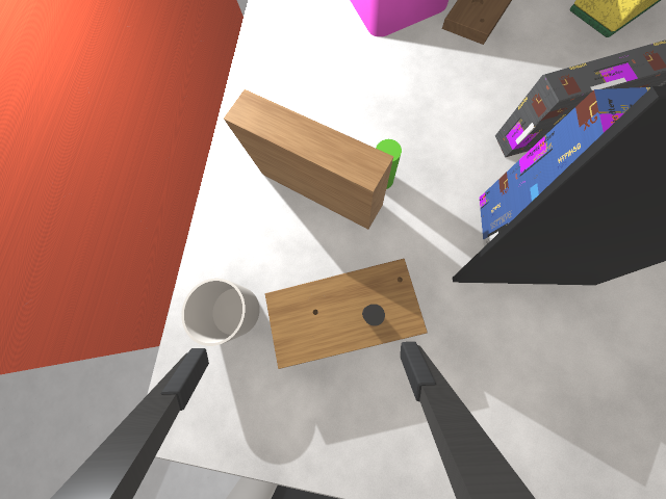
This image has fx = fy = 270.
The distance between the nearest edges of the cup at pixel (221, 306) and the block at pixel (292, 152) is 11.0 centimetres.
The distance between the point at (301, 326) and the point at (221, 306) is 9.3 centimetres.
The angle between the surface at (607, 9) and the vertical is 0 deg.
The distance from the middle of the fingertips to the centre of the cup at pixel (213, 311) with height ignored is 10.0 centimetres.
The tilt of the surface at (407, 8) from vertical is 0 deg.
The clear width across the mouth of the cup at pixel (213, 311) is 5.1 centimetres.
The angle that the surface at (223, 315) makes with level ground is 0 deg.
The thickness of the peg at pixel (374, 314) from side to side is 1.4 centimetres.
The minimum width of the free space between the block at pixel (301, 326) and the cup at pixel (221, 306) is 1.4 centimetres.
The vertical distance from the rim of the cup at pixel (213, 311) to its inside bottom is 4.1 centimetres.
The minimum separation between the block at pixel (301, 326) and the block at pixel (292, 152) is 4.1 centimetres.
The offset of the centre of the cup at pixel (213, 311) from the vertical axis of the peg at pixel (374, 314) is 13.2 centimetres.
